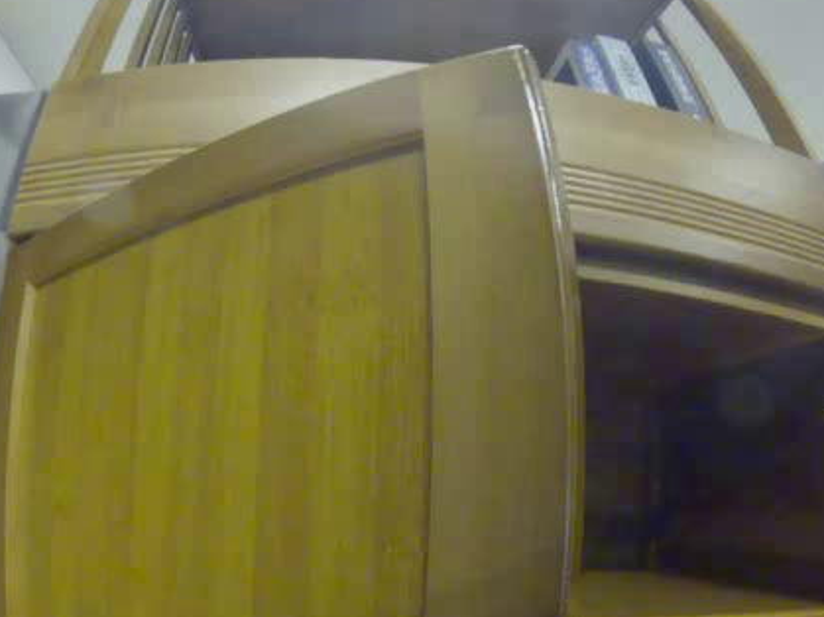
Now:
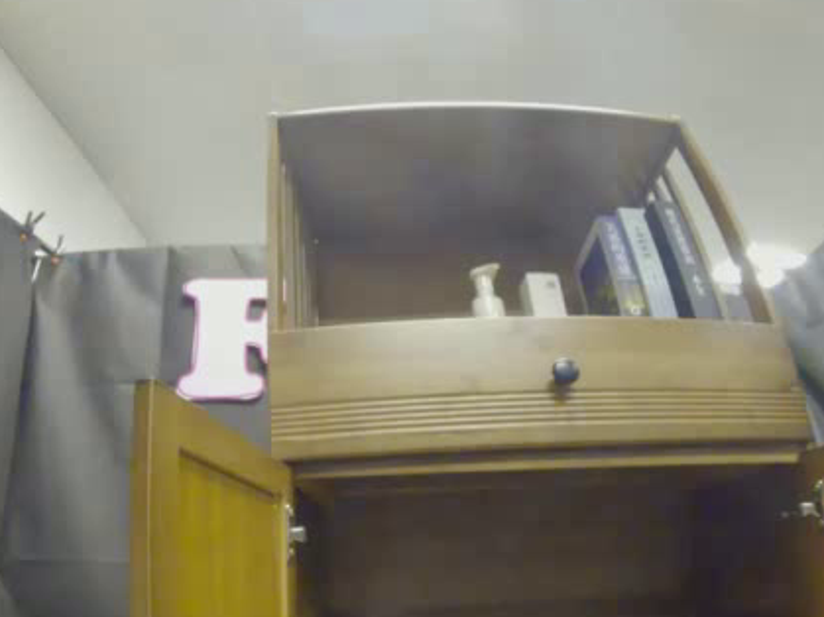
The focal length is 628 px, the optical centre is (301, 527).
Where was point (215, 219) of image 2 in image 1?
hidden
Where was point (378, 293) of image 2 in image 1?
hidden
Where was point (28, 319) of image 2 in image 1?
out of view
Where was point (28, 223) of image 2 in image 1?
out of view
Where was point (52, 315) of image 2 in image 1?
out of view
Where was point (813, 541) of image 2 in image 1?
out of view
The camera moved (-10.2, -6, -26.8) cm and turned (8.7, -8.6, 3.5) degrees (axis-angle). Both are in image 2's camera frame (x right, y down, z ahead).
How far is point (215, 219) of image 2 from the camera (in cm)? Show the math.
Match in image 1: hidden, so can't triangulate
Depth ~ 296.3 cm
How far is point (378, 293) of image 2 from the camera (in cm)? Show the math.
Match in image 1: hidden, so can't triangulate
Depth ~ 105.9 cm
